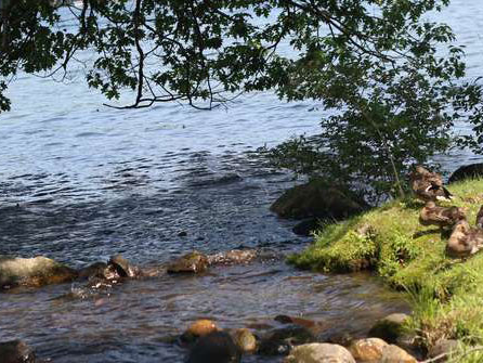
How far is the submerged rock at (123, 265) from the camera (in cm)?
1083.6
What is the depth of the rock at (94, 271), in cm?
1085.9
